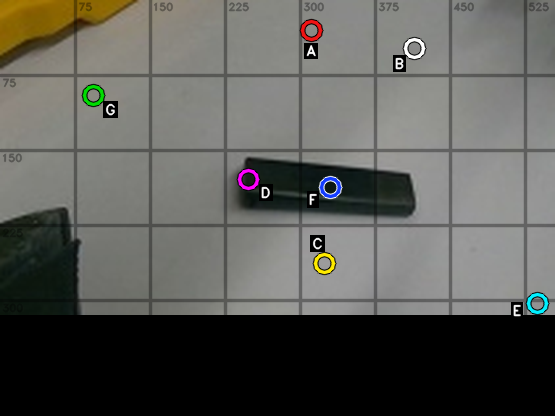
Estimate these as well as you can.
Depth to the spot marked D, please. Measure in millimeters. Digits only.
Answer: 198
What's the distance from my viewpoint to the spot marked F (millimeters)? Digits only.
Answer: 202
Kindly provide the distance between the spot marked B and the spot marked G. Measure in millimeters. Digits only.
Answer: 149
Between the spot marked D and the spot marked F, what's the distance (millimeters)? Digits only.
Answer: 29
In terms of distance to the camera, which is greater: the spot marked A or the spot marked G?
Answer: spot marked A
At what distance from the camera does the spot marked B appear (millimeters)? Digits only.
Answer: 278
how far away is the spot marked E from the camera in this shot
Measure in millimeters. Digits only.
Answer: 191
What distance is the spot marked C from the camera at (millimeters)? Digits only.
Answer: 192
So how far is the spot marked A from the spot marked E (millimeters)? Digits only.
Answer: 159
